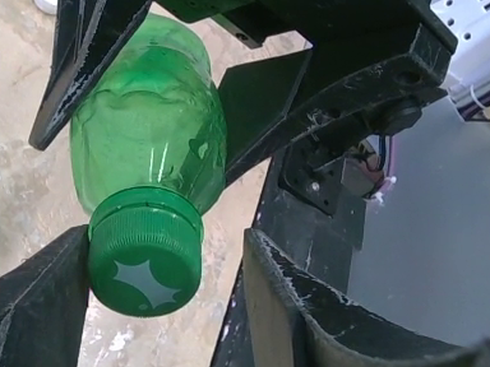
After exchanging the two side halves of this picture, would the right half contain the green cap at <143, 228>?
a: yes
b: no
a
A crop window starts centred on the image; to bring it closer to the green cap at <143, 228>, should it slide right or left?
a: left
b: right
a
